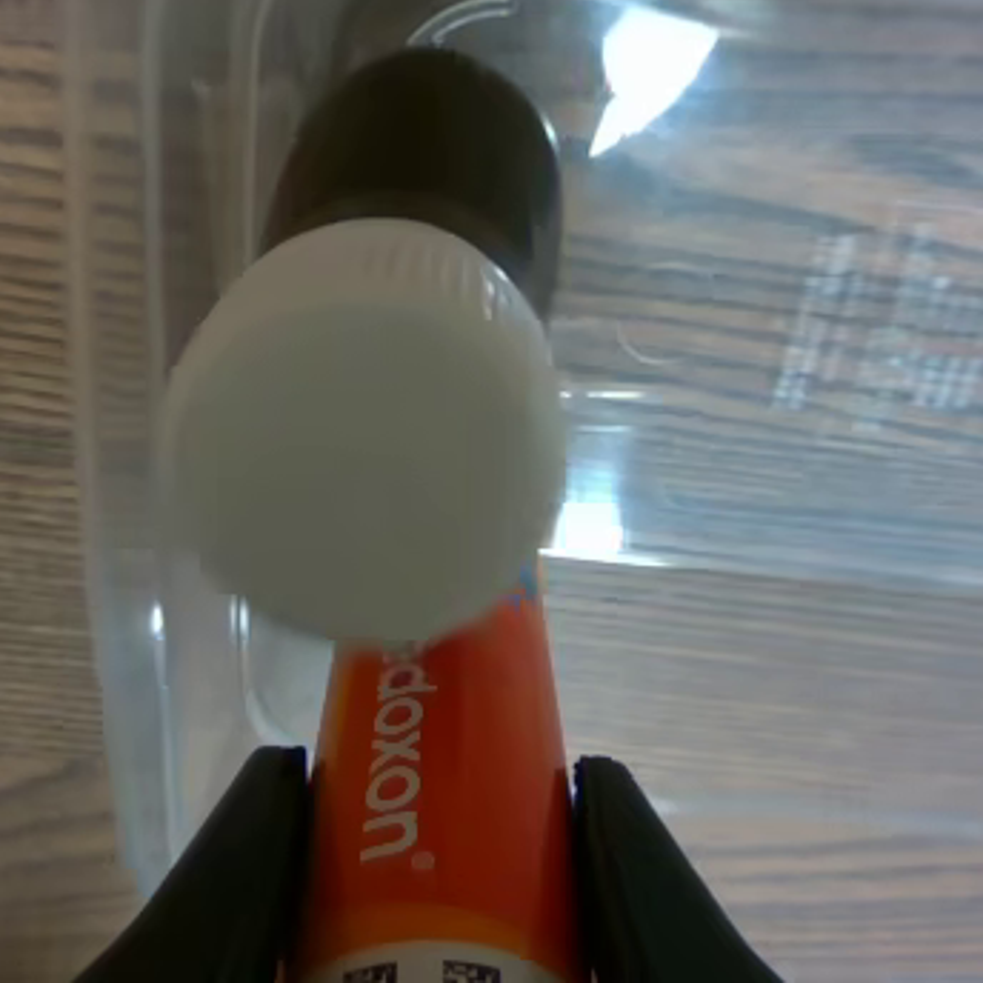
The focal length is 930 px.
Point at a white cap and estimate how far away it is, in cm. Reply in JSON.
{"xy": [361, 464], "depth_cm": 6.2}
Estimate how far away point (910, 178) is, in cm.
16.7
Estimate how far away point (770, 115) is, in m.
0.163
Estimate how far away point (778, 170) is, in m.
0.166
